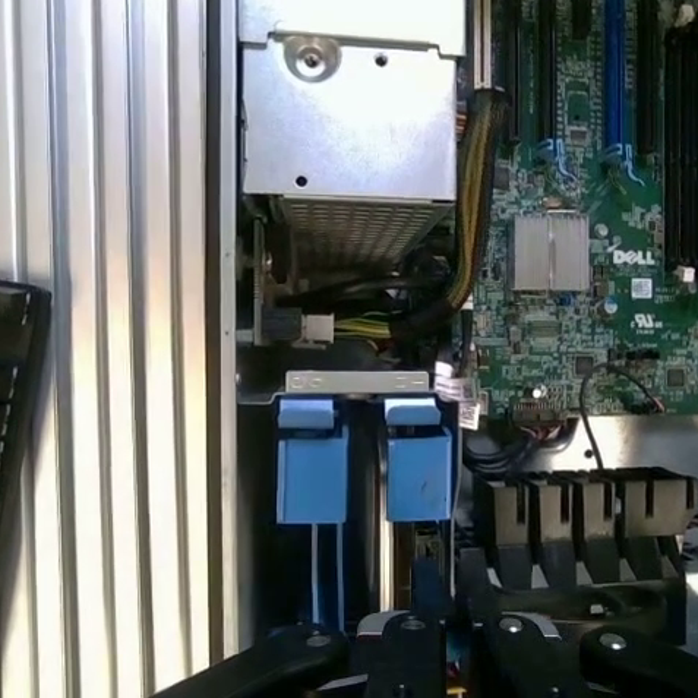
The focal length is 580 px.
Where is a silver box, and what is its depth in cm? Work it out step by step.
Pixel: (347, 78)
Edges: (245, 133), (454, 133)
Size in pixels = 454 - 245 = 209 px
Physical size ~ 6.0 cm
Distance from the camera = focal length * physical size / size in pixels = 580 * 6.0 / 209 = 16.7 cm
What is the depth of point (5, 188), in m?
0.305
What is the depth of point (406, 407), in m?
0.174
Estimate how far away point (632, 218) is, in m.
0.333
